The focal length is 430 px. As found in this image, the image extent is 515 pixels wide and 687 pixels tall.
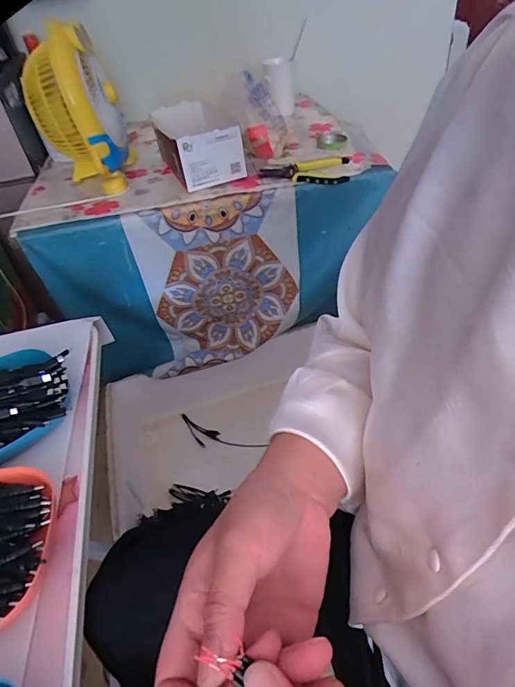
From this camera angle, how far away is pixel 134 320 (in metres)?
0.951

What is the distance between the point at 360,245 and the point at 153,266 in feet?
1.930

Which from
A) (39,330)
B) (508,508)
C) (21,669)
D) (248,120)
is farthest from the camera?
(248,120)

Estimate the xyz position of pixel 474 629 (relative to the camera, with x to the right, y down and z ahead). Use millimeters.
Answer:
(101, 133, 202)

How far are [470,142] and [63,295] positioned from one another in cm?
78.4

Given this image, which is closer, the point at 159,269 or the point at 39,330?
the point at 39,330

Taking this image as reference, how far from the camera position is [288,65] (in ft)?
3.665

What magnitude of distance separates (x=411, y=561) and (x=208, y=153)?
0.749 metres

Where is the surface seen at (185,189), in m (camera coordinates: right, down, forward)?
(-0.136, -0.292, 0.824)

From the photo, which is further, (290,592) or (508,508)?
(290,592)

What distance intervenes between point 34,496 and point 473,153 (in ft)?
1.342

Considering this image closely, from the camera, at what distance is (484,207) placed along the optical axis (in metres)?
0.215

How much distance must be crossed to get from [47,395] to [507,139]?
43.1cm

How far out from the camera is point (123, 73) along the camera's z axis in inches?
32.84

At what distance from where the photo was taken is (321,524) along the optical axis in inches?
10.51

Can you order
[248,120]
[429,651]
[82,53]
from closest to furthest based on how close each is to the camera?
[429,651] < [82,53] < [248,120]

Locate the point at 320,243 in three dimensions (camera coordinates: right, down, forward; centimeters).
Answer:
(13.1, -20.8, 90.7)

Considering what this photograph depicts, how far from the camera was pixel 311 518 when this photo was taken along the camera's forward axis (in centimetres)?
26.4

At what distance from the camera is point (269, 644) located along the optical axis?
19.6 centimetres

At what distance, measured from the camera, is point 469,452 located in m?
0.216

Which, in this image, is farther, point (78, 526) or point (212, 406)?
point (212, 406)

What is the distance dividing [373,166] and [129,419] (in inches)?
29.78

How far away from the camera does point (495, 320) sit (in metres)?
0.196
